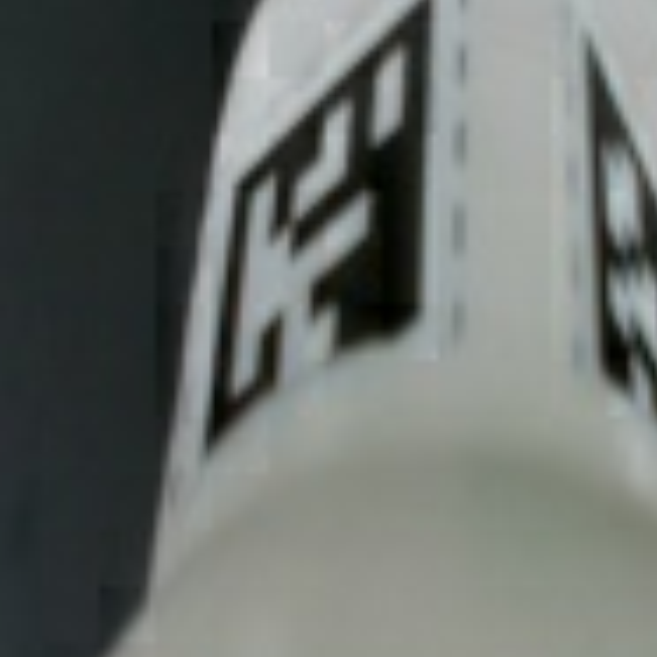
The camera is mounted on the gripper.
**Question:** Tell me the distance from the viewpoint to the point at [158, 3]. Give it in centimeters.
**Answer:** 15.7 centimeters

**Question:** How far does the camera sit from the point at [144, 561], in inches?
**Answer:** 6.2 inches

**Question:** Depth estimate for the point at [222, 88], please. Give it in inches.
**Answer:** 6.2 inches

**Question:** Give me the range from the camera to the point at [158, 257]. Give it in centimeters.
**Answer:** 15.8 centimeters

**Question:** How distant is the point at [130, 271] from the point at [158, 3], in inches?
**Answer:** 0.8 inches

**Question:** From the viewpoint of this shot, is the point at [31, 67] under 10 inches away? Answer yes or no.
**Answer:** Yes

